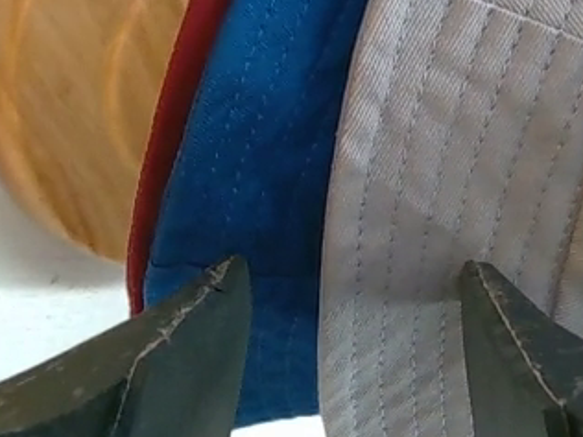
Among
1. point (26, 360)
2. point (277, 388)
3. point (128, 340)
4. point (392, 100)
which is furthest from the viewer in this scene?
point (26, 360)

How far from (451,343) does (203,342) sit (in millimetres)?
55

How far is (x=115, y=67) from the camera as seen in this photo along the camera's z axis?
0.246 meters

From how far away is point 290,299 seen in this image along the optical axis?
156mm

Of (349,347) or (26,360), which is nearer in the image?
(349,347)

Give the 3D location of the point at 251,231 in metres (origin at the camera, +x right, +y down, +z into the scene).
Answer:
(-0.008, 0.002, 0.147)

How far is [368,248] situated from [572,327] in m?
0.042

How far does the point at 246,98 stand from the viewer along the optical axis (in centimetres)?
13.4

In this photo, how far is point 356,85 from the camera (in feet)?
0.414

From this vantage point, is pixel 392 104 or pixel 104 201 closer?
pixel 392 104

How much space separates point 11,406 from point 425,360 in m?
0.090

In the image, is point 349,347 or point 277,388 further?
point 277,388

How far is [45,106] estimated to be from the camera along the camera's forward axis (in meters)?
0.234

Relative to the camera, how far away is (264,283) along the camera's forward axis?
0.502 feet

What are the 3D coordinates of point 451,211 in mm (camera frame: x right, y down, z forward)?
(30, -1, 133)

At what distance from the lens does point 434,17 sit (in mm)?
122

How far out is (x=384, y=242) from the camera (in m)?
0.136

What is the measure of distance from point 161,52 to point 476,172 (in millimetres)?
157

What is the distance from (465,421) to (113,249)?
16.1 cm

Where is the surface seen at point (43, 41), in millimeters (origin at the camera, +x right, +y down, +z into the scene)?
(-74, -54, 227)

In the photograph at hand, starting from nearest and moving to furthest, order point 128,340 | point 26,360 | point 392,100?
point 128,340
point 392,100
point 26,360

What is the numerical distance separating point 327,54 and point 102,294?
0.197 metres

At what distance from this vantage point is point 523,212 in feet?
0.431
